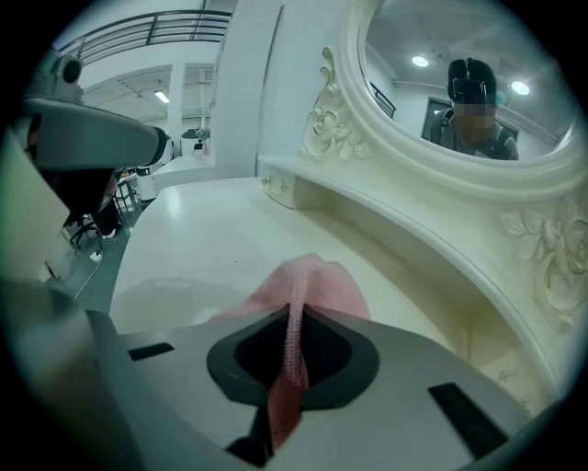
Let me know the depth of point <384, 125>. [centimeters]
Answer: 17.3cm
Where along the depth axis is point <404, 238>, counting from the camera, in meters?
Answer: 0.187m
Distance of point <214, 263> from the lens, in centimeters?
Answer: 15.2cm
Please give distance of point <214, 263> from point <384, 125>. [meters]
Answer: 0.333m
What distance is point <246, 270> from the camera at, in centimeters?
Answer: 15.2cm
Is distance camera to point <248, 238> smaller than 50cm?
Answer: Yes
